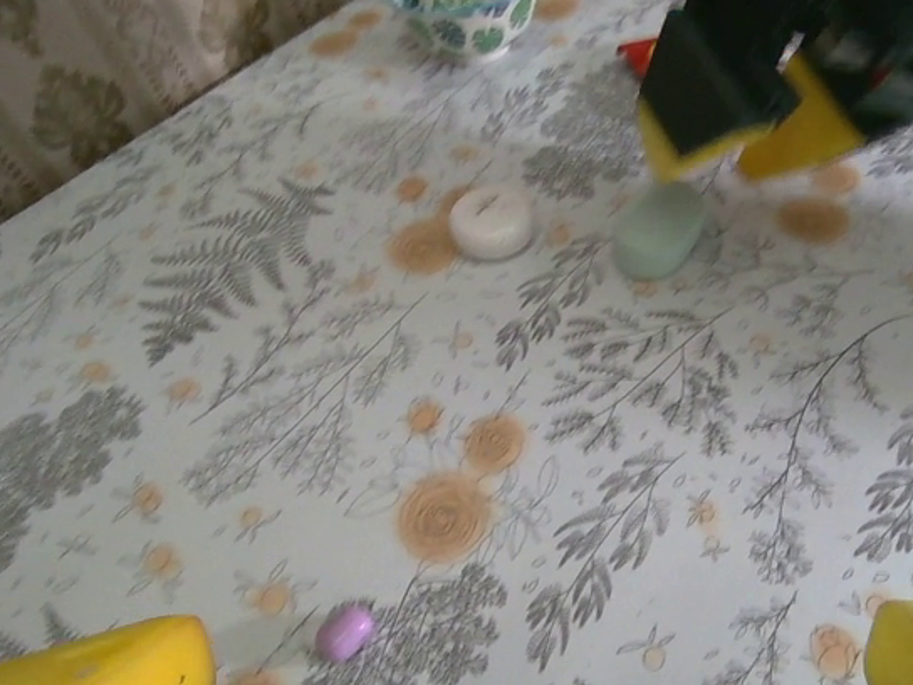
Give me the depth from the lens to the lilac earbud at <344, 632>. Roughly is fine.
about 25 cm
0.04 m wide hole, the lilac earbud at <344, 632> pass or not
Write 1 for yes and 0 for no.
1
